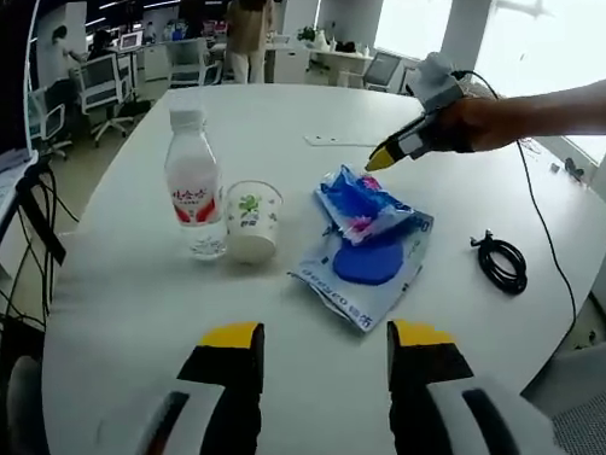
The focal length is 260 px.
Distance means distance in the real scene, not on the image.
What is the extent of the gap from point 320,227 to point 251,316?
15.8 centimetres

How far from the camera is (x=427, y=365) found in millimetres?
72

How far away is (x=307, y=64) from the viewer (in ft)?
9.088

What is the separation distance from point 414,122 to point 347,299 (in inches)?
10.47

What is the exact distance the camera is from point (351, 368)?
0.210 m

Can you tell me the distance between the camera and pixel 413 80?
28.0 cm

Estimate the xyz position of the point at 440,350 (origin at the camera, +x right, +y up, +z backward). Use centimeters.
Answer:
(5.1, -4.8, -7.9)

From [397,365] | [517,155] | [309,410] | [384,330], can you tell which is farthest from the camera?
[517,155]

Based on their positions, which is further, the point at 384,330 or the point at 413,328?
the point at 384,330

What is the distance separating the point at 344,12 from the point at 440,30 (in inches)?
119.14

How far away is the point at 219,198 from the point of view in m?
0.241

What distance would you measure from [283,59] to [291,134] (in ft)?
8.961

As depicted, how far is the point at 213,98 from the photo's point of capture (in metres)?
0.746

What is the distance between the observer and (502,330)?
23.2cm

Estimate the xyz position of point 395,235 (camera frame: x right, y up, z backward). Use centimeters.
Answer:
(12.6, -1.2, -33.2)

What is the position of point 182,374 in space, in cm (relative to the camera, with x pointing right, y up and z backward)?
(-4.3, -5.1, -7.1)

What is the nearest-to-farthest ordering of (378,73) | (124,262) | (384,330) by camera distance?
(384,330)
(124,262)
(378,73)

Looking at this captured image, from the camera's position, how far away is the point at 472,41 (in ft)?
5.870

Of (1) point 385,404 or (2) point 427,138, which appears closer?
(1) point 385,404

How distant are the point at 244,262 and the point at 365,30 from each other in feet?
17.299

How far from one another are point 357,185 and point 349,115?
45.1cm

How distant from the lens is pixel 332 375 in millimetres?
205

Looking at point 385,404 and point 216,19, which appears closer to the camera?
point 385,404
